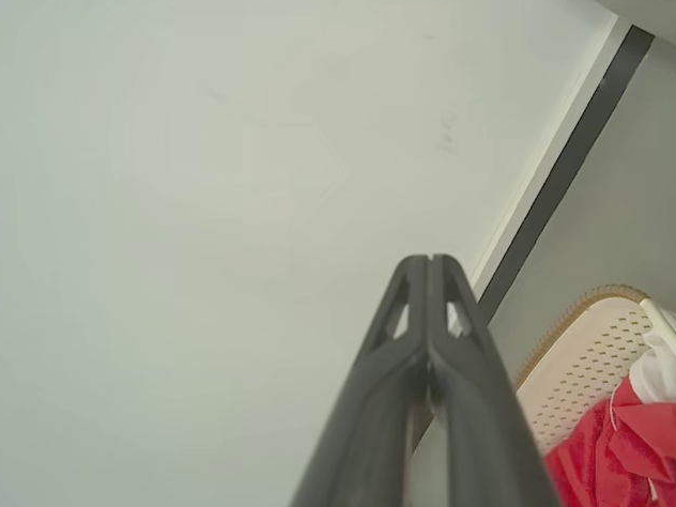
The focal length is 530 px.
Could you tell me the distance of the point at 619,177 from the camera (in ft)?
2.057

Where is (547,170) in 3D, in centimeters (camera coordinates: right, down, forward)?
(28.4, -11.5, 68.0)

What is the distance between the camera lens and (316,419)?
927 millimetres

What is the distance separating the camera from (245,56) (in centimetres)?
60.8

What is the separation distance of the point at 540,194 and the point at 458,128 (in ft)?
0.528

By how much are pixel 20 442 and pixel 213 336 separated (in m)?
0.353

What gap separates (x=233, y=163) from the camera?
0.673 m

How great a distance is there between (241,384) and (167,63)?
0.487 metres

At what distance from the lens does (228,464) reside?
38.12 inches

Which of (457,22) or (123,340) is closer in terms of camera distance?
(457,22)

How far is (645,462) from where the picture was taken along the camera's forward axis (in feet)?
1.403

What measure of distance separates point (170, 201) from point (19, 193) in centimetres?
16.0

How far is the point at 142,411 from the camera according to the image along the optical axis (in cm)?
88.2

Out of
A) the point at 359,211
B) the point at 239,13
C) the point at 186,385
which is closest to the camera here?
the point at 239,13

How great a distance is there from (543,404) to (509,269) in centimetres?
29.4

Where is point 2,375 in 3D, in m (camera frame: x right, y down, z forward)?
(-0.458, 0.170, 0.824)

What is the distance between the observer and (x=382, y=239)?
74.1cm

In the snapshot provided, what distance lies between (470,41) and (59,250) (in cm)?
56.3

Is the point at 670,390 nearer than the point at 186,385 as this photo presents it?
Yes

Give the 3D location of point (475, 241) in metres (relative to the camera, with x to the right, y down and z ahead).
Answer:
(0.201, -0.019, 0.751)

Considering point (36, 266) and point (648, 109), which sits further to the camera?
point (36, 266)

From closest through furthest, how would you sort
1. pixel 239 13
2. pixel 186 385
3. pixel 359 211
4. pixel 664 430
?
pixel 664 430, pixel 239 13, pixel 359 211, pixel 186 385

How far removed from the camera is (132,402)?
87.2cm
